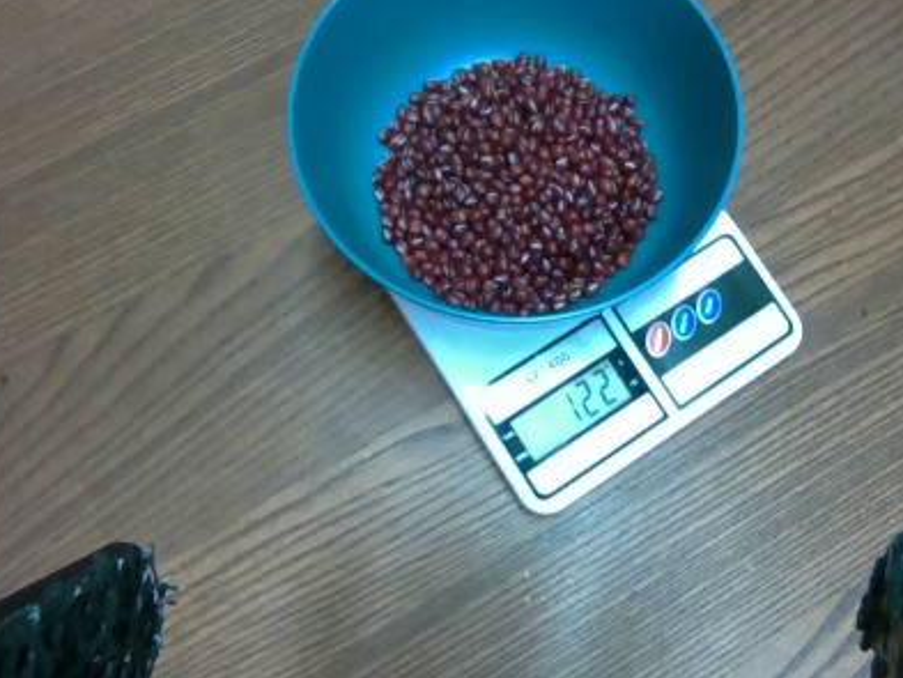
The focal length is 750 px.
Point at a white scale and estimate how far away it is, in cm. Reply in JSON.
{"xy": [582, 389], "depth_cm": 33.1}
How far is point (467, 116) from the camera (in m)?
0.336
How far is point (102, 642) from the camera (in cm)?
8.4
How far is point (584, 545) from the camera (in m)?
0.329
